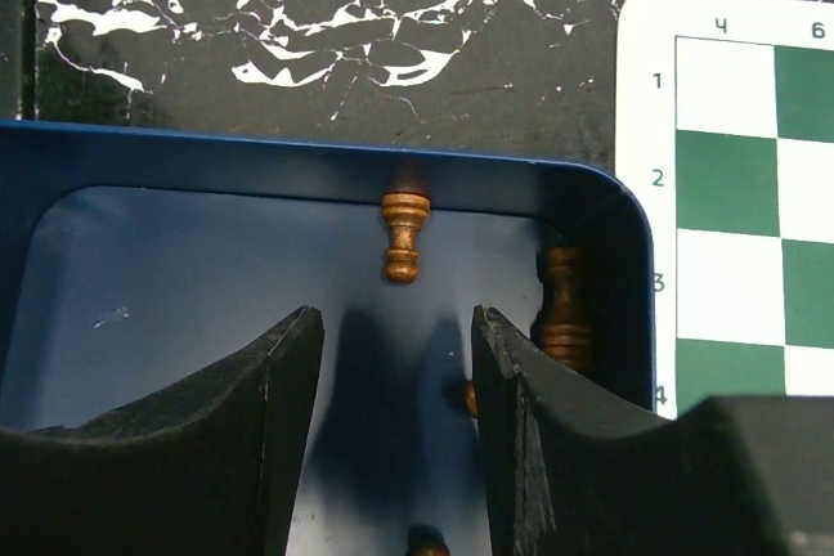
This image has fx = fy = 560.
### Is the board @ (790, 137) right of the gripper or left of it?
The lateral correction needed for the board @ (790, 137) is to the right.

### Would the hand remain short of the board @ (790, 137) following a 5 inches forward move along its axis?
no

